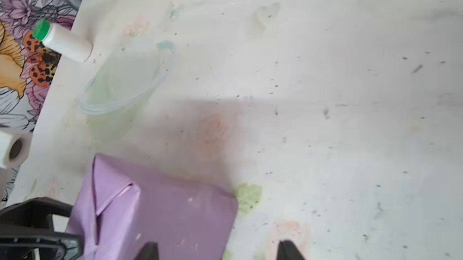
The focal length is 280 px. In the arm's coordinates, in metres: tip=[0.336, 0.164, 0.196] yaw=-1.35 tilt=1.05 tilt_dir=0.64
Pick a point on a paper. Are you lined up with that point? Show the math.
Paper: at (155, 222)
Where the gripper would land, going straight down: (343, 245)
Gap right in the picture ~ -0.115 m
Gap up in the picture ~ 0.017 m
Picture right, in the arm's axes = (cos(yaw), sin(yaw)) = (cos(-1.35), sin(-1.35)) = (0.219, -0.976)
Picture up, in the arm's axes = (-sin(yaw), cos(yaw)) = (0.976, 0.219)
Move = gap right * picture right + gap up * picture up = -0.115 * (0.219, -0.976) + 0.017 * (0.976, 0.219) = (-0.009, 0.116) m
Goal = tip + move = (0.336, 0.164) + (-0.009, 0.116) = (0.327, 0.280) m
Length of the move = sqrt((-0.009)**2 + 0.116**2) = 0.116 m
Lined up (within 0.02 m)? 0.116 >= 0.02, so no
